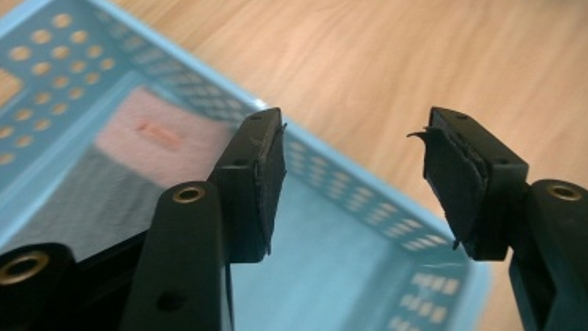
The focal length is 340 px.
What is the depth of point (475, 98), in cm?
28.9
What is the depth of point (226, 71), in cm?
28.7
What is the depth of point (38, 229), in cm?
23.3
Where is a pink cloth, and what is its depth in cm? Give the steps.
Pixel: (161, 139)
Edge pixels: (145, 175), (179, 107)
Apparent span = √((179 − 145)² + (175 − 107)²) = 76 px
Real span ≈ 5.5 cm
Distance from the camera = focal length × real span ÷ apparent span = 340 × 5.5 ÷ 76 = 24.6 cm
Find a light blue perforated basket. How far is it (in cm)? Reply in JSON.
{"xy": [363, 271], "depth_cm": 23.7}
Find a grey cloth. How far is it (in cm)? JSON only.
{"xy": [96, 210], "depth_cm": 23.9}
